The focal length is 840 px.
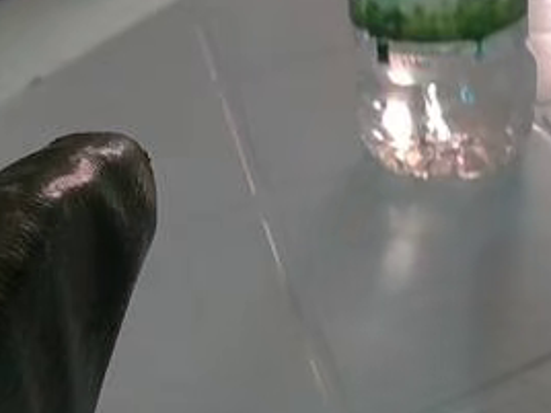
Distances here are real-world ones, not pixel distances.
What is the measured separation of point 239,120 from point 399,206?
3.75 inches

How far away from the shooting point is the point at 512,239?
25.8cm

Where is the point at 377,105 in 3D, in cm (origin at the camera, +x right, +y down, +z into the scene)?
(3.5, -3.5, 28.4)

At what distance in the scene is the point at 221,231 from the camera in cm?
28.5

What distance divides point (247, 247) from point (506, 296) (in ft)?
0.279

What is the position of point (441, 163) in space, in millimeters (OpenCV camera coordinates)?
(57, -15, 286)

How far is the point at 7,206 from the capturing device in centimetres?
7.7

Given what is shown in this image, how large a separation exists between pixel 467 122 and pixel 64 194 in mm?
215

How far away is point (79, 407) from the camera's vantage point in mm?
86

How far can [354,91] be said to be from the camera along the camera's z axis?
360 mm

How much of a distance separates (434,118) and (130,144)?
19.0 cm

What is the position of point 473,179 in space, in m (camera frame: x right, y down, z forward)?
(0.070, -0.009, 0.291)

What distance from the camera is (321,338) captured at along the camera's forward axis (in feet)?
0.764

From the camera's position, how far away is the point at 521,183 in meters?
0.284

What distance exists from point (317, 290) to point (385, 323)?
0.085ft

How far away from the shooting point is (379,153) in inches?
11.68

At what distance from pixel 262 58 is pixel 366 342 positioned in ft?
0.683

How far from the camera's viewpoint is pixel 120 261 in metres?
0.096
